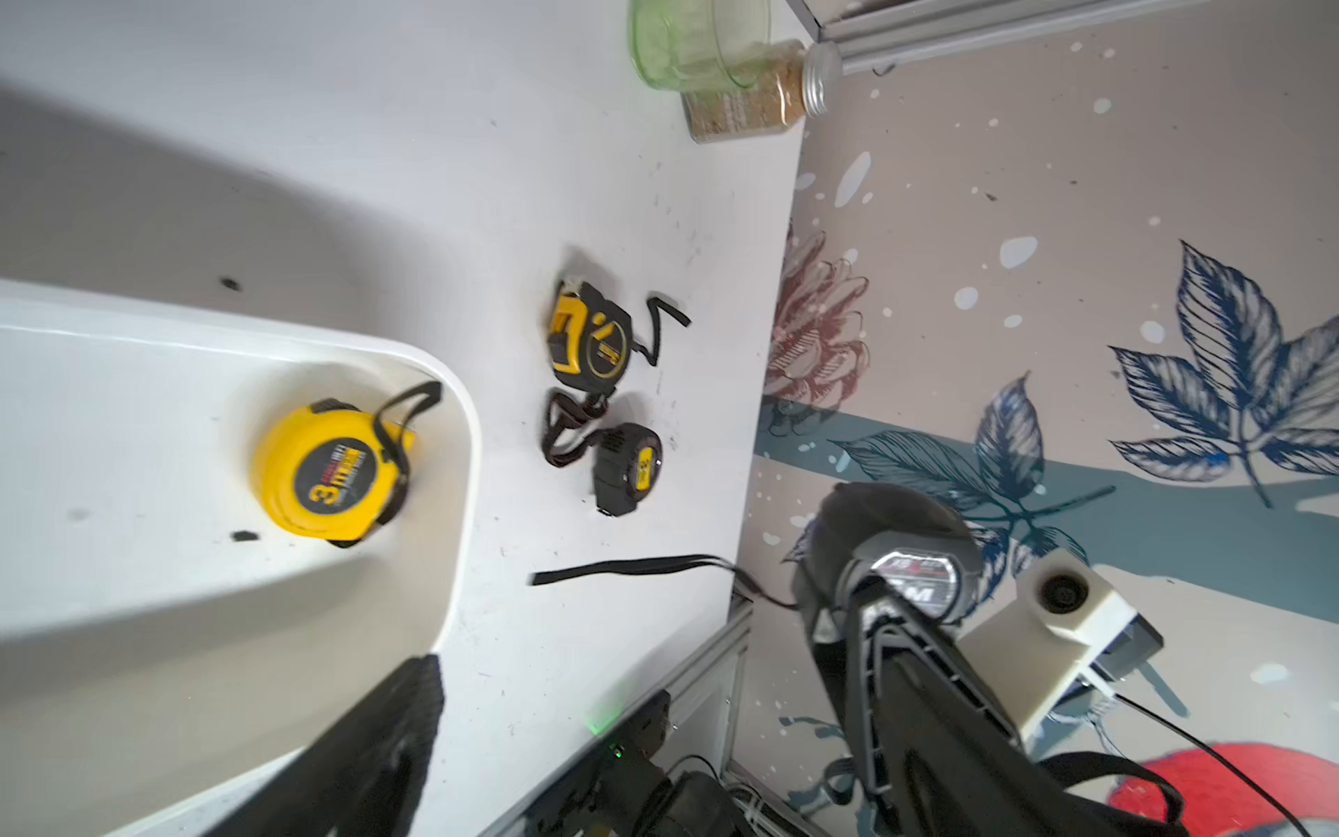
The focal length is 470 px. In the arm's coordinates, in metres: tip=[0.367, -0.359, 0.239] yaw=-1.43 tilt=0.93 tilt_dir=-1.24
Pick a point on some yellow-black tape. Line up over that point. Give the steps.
Yellow-black tape: pixel (590, 341)
Spot straight below the gripper: (311, 445)
Offset right in the picture: about 0.163 m
Offset up in the picture: about 0.020 m
Picture right, in the arm's axes = (cos(yaw), sin(yaw)) = (cos(-1.43), sin(-1.43)) = (0.140, -0.990)
Picture up, in the arm's axes = (-sin(yaw), cos(yaw)) = (0.990, 0.140)
Move = offset right * picture right + offset up * picture up = 0.163 * (0.140, -0.990) + 0.020 * (0.990, 0.140) = (0.043, -0.159) m
Target = tip + move = (0.367, -0.359) + (0.043, -0.159) = (0.410, -0.518) m
Distance to move = sqrt(0.043^2 + (-0.159)^2) = 0.165 m
Lined up before moving (within 0.02 m)? 0.165 >= 0.02, so no
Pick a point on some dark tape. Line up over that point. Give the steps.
Dark tape: pixel (626, 468)
Spot straight below the gripper: (311, 445)
Offset right in the picture: about 0.195 m
Offset up in the picture: about -0.079 m
Picture right, in the arm's axes = (cos(yaw), sin(yaw)) = (cos(-1.43), sin(-1.43)) = (0.140, -0.990)
Picture up, in the arm's axes = (-sin(yaw), cos(yaw)) = (0.990, 0.140)
Move = offset right * picture right + offset up * picture up = 0.195 * (0.140, -0.990) + (-0.079) * (0.990, 0.140) = (-0.051, -0.204) m
Target = tip + move = (0.367, -0.359) + (-0.051, -0.204) = (0.316, -0.563) m
Distance to move = sqrt((-0.051)^2 + (-0.204)^2) = 0.210 m
Lined up before moving (within 0.02 m)? 0.210 >= 0.02, so no
